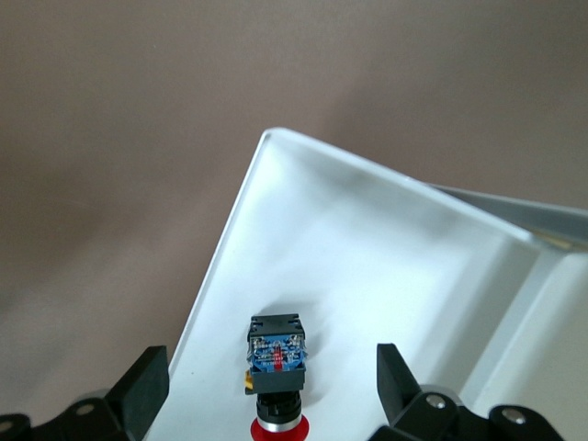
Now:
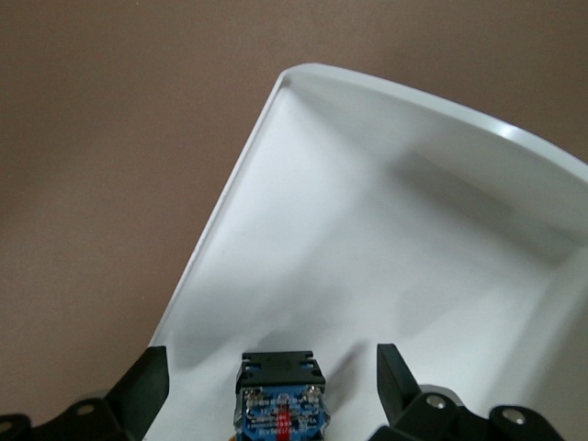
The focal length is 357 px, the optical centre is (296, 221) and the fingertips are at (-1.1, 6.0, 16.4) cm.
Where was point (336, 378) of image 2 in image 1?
[316, 330]
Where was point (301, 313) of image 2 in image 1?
[289, 289]
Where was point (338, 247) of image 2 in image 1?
[312, 244]
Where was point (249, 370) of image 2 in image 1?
[255, 327]
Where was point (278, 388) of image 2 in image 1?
[273, 337]
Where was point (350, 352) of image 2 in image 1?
[324, 313]
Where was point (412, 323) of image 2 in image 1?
[367, 293]
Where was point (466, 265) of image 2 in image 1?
[404, 253]
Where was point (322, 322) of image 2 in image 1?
[304, 293]
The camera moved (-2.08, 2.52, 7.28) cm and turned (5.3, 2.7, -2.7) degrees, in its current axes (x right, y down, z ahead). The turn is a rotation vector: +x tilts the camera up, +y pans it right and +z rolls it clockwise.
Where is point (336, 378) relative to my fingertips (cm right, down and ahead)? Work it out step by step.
Same point in image 1: (316, 330)
Lens distortion: small
Without the rotation = (316, 330) rotated by (-5.3, -2.7, 2.7) degrees = (293, 368)
Parallax in x = 293 − 336 = -43 px
Pixels from centre = 293 − 296 = -3 px
Depth = (focal length × move right − pixels from centre × move ahead) ÷ parallax = (357 × (-2.08) − (-3) × 7.28) ÷ (-43) = (-742.56 − (-21.84)) ÷ (-43) = -720.72 ÷ (-43) = 16.8 cm
Right of the camera = (x − centre x) × depth ÷ focal length = (336 − 296) × 16.8 ÷ 357 = 1.9 cm
Down from the camera = (y − centre y) × depth ÷ focal length = (378 − 221) × 16.8 ÷ 357 = 7.4 cm
From the fingertips = (right, down, depth) − fingertips = (1.9, 7.4, 16.8) − (-1.1, 6.0, 16.4) = (3.0, 1.4, 0.4) cm
Is that point where the fingertips would close? maybe
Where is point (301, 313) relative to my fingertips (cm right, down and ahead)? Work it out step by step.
Same point in image 1: (289, 289)
Lens distortion: small
Without the rotation = (289, 289) rotated by (-5.3, -2.7, 2.7) degrees = (268, 323)
Parallax in x = 268 − 301 = -33 px
Pixels from centre = 268 − 296 = -28 px
Depth = (focal length × move right − pixels from centre × move ahead) ÷ parallax = (357 × (-2.08) − (-28) × 7.28) ÷ (-33) = (-742.56 − (-203.84)) ÷ (-33) = -538.72 ÷ (-33) = 16.3 cm
Right of the camera = (x − centre x) × depth ÷ focal length = (301 − 296) × 16.3 ÷ 357 = 0.2 cm
Down from the camera = (y − centre y) × depth ÷ focal length = (313 − 221) × 16.3 ÷ 357 = 4.2 cm
From the fingertips = (right, down, depth) − fingertips = (0.2, 4.2, 16.3) − (-1.1, 6.0, 16.4) = (1.3, -1.8, -0.1) cm
Is that point where the fingertips would close? maybe
